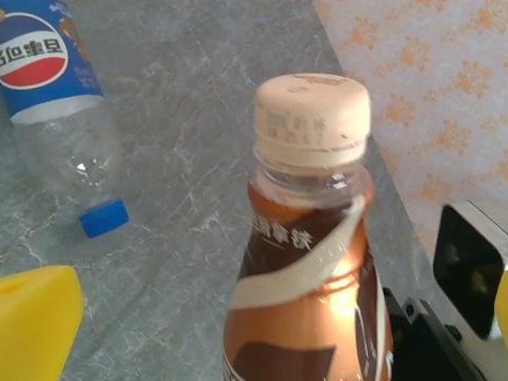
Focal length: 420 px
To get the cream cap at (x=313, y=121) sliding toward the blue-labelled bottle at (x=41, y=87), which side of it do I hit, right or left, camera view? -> right
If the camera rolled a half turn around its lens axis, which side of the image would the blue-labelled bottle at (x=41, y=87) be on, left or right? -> right
